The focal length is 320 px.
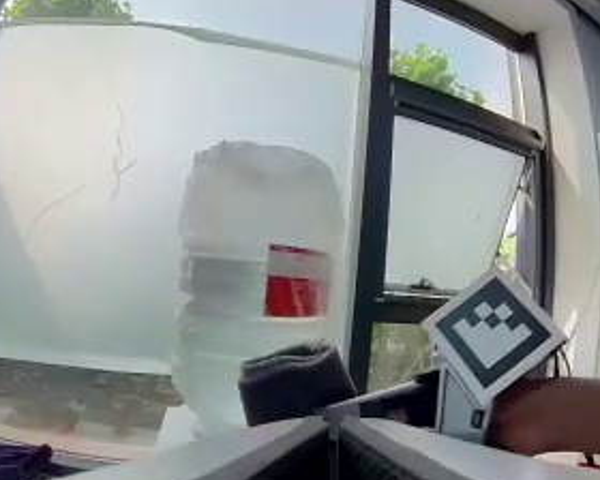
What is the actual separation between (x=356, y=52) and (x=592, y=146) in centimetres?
109.9

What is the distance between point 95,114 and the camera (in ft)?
3.394

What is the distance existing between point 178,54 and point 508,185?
1.483 metres

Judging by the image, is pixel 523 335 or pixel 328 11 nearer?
pixel 523 335

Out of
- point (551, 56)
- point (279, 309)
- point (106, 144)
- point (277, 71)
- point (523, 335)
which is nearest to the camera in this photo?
point (523, 335)

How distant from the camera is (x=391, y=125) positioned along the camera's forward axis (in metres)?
1.143

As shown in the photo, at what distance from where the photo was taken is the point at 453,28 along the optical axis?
54.54 inches

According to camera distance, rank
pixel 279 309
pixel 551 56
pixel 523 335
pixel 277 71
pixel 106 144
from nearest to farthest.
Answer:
pixel 523 335
pixel 279 309
pixel 106 144
pixel 277 71
pixel 551 56

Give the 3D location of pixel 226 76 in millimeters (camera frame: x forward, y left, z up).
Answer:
(1126, 276, 600)

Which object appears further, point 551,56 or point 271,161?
point 551,56

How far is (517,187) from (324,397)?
153.5 cm

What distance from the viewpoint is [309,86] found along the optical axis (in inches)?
46.40

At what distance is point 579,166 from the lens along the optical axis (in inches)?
44.63

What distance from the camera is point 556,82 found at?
1264 millimetres

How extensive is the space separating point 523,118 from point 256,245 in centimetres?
169.0

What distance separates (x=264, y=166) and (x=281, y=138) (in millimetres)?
707

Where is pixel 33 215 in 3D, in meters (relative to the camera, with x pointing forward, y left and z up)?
(0.965, 0.915, 0.094)

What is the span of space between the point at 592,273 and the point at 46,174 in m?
2.100

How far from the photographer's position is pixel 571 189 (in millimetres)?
1174

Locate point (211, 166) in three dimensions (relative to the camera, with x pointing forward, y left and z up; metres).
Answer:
(0.482, 0.134, 0.112)

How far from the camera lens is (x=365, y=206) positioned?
108.6 centimetres

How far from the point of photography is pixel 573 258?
1129 mm

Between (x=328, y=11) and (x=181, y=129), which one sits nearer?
(x=181, y=129)
